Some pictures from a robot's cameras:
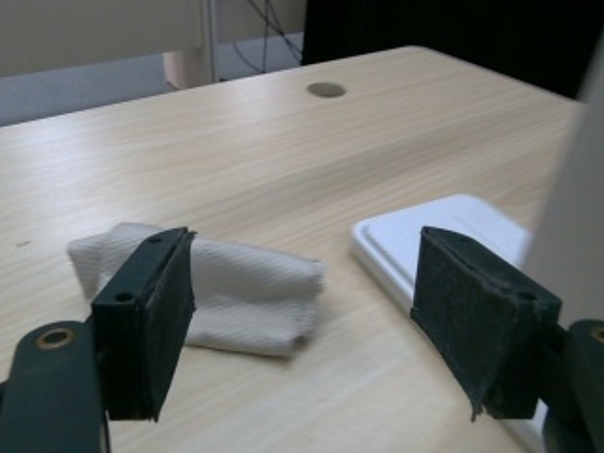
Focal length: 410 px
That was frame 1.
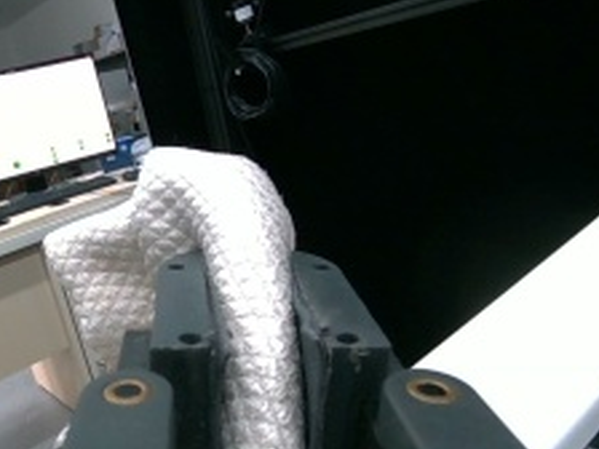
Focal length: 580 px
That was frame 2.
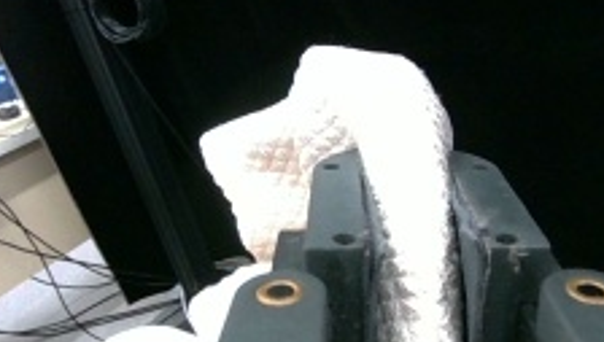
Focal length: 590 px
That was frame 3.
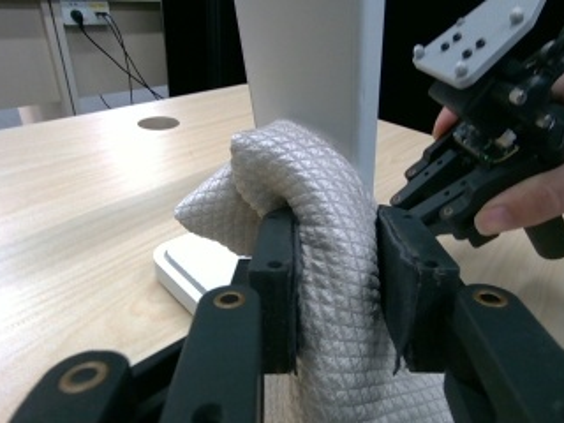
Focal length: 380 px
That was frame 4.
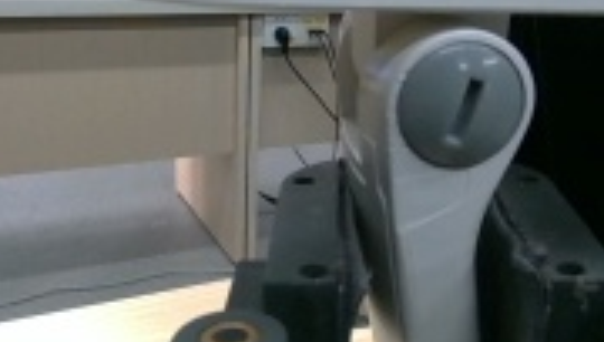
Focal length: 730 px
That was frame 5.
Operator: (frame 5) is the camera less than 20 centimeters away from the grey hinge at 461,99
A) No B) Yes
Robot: B
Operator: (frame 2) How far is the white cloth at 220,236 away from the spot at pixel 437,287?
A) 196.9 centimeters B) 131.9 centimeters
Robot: B
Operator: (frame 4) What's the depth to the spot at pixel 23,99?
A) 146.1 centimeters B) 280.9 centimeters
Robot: A
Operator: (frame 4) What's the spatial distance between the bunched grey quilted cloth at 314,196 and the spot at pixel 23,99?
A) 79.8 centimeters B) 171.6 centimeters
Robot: B
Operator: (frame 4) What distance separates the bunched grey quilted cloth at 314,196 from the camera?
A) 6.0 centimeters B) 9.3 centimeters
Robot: B
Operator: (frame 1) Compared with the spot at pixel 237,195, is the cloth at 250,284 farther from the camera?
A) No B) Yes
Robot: A
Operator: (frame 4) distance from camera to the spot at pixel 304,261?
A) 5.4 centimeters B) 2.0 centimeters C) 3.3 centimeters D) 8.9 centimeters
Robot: D
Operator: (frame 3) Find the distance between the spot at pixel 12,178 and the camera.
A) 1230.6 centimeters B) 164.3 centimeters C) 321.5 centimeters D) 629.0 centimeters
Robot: B
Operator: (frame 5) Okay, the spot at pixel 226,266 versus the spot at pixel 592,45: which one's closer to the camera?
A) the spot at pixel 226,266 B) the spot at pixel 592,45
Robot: B
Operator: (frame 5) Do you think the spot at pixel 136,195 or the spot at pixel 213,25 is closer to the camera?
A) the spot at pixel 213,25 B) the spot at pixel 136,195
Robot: A
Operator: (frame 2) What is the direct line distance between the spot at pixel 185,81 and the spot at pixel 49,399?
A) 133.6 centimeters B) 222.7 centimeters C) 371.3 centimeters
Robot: A
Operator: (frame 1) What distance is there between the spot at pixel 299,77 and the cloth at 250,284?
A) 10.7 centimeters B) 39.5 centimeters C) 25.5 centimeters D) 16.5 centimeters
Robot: B
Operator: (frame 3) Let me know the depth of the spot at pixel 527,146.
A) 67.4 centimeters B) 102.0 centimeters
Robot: B
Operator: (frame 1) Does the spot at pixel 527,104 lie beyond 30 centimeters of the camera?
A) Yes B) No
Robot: A
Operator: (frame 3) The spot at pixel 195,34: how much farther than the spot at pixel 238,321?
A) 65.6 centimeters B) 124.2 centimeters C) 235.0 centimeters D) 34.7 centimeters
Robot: B
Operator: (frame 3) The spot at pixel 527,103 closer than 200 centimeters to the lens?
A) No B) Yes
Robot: B
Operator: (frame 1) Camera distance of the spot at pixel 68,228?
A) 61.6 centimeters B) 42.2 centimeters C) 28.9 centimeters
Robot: C
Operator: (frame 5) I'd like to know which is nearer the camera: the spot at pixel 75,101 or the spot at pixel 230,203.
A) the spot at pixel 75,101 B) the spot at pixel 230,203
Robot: A
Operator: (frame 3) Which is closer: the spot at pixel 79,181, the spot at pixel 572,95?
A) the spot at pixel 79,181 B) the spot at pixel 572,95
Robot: B
